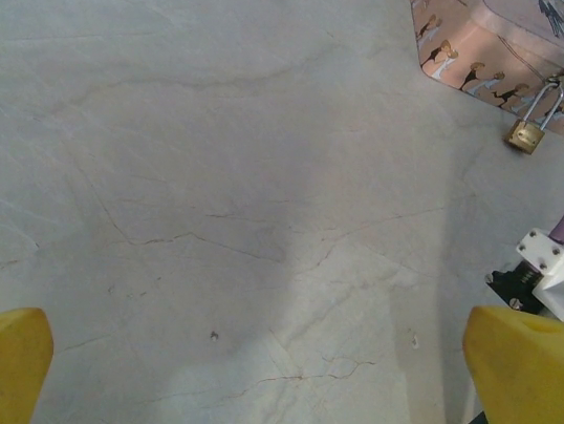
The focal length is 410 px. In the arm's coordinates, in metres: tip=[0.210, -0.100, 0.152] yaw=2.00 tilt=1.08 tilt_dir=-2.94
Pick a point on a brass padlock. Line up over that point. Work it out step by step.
Brass padlock: at (525, 134)
Going straight down, the gripper lands at: (149, 390)
Gap right in the image: about 0.340 m
Gap up in the image: about 0.237 m
Image right, in the arm's axes = (cos(yaw), sin(yaw)) = (cos(2.00), sin(2.00)) = (-0.416, 0.909)
Image up, in the arm's axes = (-sin(yaw), cos(yaw)) = (-0.909, -0.416)
Move = gap right * image right + gap up * image up = 0.340 * (-0.416, 0.909) + 0.237 * (-0.909, -0.416) = (-0.357, 0.210) m
Target = tip + move = (0.210, -0.100) + (-0.357, 0.210) = (-0.147, 0.110) m
Distance to move = sqrt((-0.357)^2 + 0.210^2) = 0.414 m
Lined up before the move (within 0.02 m)? 0.414 >= 0.02, so no
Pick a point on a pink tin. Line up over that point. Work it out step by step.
Pink tin: at (491, 16)
Going straight down, the gripper lands at: (149, 390)
Gap right in the image: about 0.247 m
Gap up in the image: about 0.297 m
Image right, in the arm's axes = (cos(yaw), sin(yaw)) = (cos(2.00), sin(2.00)) = (-0.416, 0.909)
Image up, in the arm's axes = (-sin(yaw), cos(yaw)) = (-0.909, -0.416)
Move = gap right * image right + gap up * image up = 0.247 * (-0.416, 0.909) + 0.297 * (-0.909, -0.416) = (-0.373, 0.101) m
Target = tip + move = (0.210, -0.100) + (-0.373, 0.101) = (-0.163, 0.001) m
Distance to move = sqrt((-0.373)^2 + 0.101^2) = 0.386 m
Lined up before the move (within 0.02 m)? 0.386 >= 0.02, so no
